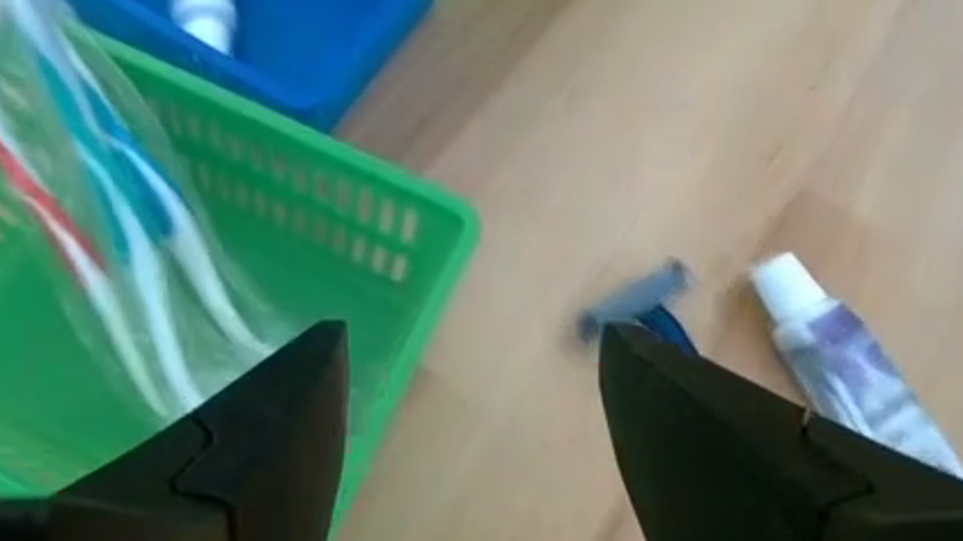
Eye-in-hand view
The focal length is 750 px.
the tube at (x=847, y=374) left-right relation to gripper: right
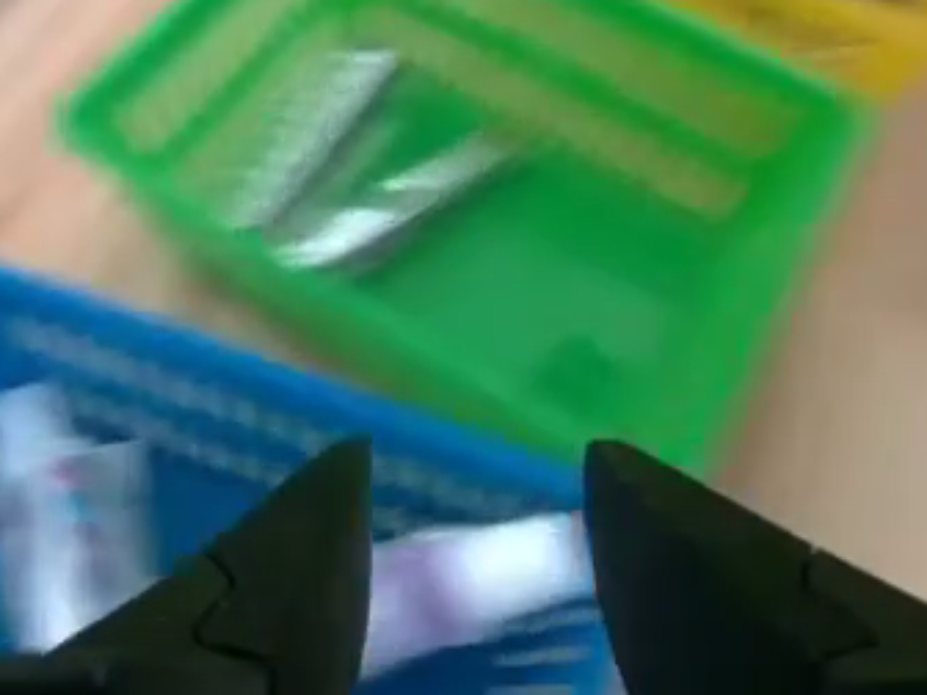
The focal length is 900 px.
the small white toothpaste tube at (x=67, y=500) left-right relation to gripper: left
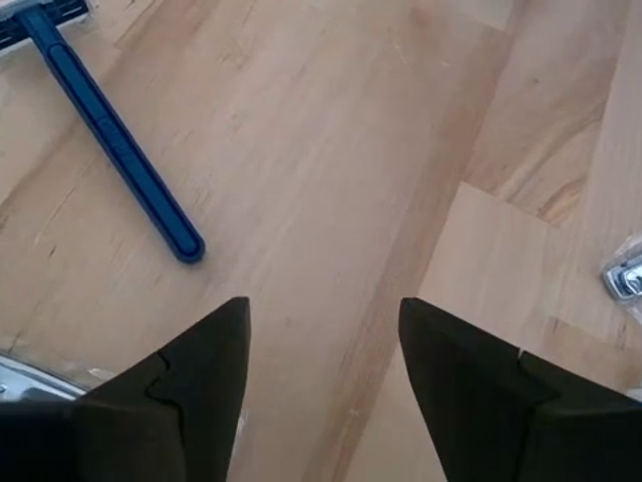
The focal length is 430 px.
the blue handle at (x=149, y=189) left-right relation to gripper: left
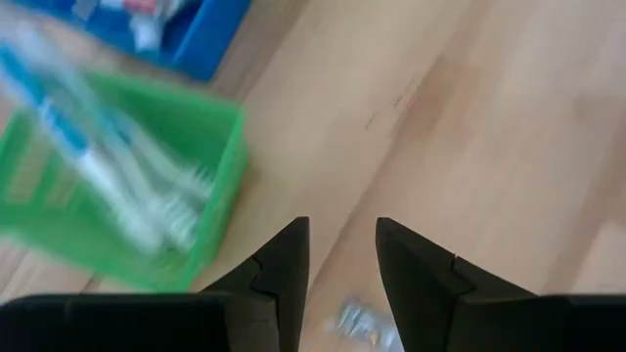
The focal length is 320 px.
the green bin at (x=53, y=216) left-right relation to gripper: left
